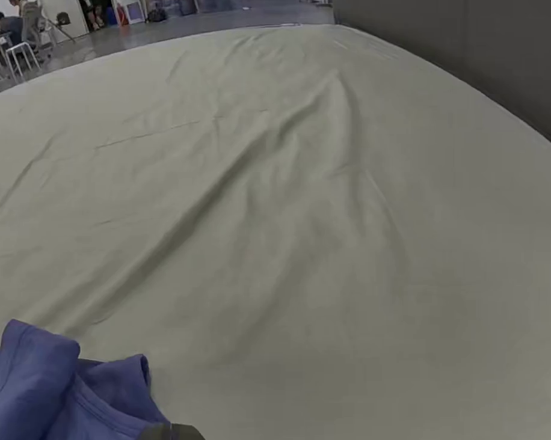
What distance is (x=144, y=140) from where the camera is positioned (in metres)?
0.497

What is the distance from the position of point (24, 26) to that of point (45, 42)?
0.921 meters

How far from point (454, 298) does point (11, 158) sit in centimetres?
70.7

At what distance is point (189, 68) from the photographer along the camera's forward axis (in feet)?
2.577

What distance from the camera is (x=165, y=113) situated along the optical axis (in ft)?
1.881

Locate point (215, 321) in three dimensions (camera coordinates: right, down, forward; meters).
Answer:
(-0.046, 0.080, 0.260)

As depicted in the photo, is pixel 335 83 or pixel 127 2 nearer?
pixel 335 83

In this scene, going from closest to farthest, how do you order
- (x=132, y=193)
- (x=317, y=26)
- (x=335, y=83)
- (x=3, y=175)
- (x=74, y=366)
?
(x=74, y=366) < (x=132, y=193) < (x=3, y=175) < (x=335, y=83) < (x=317, y=26)

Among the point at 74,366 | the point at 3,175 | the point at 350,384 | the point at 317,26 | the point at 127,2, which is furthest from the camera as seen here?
the point at 127,2

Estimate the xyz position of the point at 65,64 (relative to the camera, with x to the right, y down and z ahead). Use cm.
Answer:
(-261.4, -228.4, 378.4)

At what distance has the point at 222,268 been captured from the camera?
0.993ft

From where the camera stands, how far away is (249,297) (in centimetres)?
28.0

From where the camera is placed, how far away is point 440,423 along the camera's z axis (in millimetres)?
205

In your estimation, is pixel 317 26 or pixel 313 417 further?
pixel 317 26

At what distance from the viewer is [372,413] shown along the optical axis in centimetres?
21.1

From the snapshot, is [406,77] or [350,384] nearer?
[350,384]

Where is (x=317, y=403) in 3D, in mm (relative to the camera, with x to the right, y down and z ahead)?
(35, 123, 215)

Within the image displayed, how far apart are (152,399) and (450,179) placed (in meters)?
0.428

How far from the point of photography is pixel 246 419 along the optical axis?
0.202m

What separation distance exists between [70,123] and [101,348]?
538mm

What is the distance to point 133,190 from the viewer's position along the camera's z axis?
395mm

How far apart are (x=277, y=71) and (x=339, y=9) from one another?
0.757m

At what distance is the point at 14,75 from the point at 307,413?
560.3 cm
